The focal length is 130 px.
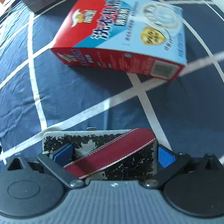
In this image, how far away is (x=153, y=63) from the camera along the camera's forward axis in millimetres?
139

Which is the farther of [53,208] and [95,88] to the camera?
[95,88]

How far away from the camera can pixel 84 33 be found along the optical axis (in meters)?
0.14

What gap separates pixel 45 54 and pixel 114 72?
14.1 cm

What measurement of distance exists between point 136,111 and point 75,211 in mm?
151

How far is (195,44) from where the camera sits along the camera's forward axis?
168mm

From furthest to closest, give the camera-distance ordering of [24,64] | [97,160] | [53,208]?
[24,64] > [97,160] > [53,208]

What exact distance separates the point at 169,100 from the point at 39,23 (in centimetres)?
32.0

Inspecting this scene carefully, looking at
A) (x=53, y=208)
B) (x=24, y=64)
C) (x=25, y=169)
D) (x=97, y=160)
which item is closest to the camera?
(x=53, y=208)

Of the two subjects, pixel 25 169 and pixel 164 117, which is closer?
pixel 25 169

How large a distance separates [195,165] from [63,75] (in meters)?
0.21

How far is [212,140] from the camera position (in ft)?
0.50

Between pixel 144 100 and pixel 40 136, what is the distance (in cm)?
17.3

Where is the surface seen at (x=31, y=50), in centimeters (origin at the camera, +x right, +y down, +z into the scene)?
(-16.7, -12.9, 20.7)

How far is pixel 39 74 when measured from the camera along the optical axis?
0.669ft

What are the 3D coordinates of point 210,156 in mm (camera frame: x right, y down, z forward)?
(71, 32, 68)

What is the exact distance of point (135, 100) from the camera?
0.18 metres

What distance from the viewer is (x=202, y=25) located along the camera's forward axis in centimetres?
16.4

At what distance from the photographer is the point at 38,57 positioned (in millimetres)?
206

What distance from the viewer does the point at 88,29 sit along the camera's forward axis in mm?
137

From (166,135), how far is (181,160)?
0.318ft

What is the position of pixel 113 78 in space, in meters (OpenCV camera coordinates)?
(0.002, -0.048, 0.184)

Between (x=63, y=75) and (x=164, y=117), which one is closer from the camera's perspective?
(x=164, y=117)
